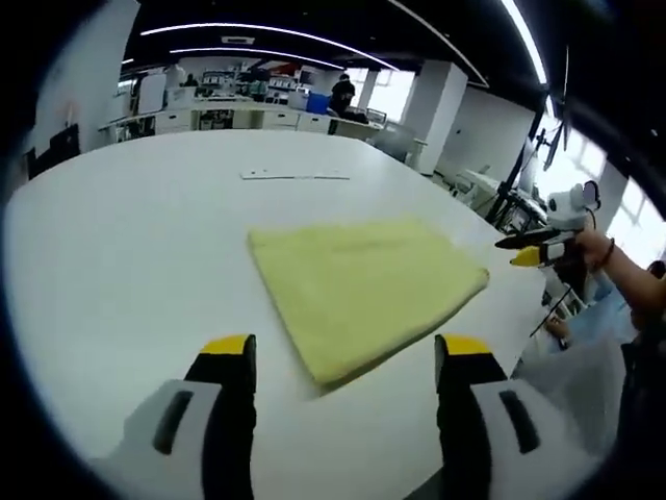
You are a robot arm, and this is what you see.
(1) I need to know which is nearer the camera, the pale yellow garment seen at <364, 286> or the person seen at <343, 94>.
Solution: pale yellow garment
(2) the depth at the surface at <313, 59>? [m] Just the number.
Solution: 4.879
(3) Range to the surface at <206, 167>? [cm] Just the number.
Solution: 44.3
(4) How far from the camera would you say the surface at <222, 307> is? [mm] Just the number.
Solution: 196
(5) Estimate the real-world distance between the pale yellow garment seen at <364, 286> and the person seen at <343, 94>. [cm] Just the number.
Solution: 423.6
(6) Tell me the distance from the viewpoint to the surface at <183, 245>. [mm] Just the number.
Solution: 241
